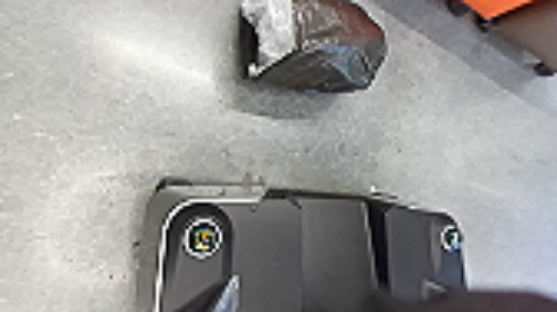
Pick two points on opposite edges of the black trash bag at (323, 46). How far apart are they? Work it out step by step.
True size ≈ 30.9 cm
Endpoints: (256, 46), (386, 46)
Size in pixels = 386 - 256 = 130 px
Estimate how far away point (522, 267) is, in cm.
132.5
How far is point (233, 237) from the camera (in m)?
0.471
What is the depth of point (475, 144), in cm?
122.4
